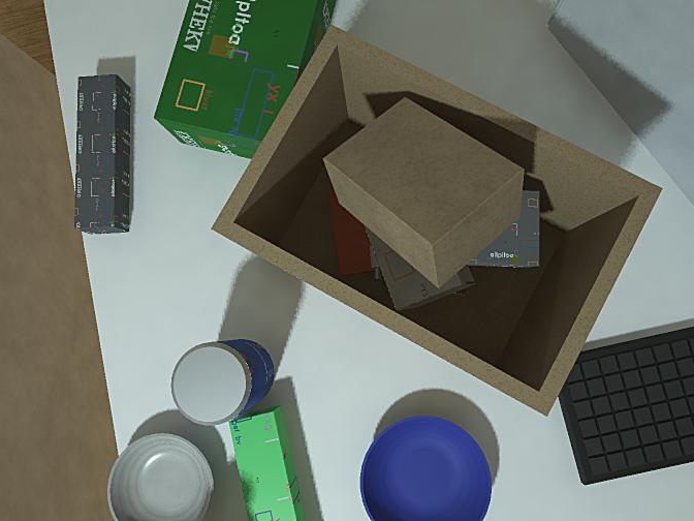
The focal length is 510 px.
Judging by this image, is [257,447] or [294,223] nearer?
[257,447]

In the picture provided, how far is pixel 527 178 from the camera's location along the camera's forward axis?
0.482 m

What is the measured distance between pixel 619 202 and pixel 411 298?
0.641ft

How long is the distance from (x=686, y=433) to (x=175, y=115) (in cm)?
61.7

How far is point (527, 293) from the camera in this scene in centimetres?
56.0

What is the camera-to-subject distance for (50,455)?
0.936m

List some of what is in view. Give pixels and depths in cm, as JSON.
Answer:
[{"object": "box", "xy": [426, 188], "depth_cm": 37.6}, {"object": "can", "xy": [221, 379], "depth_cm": 46.3}, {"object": "bowl", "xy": [160, 481], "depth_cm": 56.0}]

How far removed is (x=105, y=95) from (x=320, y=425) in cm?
44.1

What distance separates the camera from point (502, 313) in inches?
22.01

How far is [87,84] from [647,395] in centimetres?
69.8

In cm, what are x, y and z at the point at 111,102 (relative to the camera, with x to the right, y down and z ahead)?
(-26.6, -17.8, 58.5)

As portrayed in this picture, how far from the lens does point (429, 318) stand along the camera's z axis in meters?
0.564

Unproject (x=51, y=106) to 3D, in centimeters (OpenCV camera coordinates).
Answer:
(-69.6, -36.1, 122.1)

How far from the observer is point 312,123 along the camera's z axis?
18.79 inches

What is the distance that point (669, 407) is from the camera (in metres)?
0.526

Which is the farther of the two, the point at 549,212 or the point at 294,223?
the point at 294,223

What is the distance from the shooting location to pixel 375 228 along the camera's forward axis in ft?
1.403

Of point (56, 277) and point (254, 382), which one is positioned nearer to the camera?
point (254, 382)
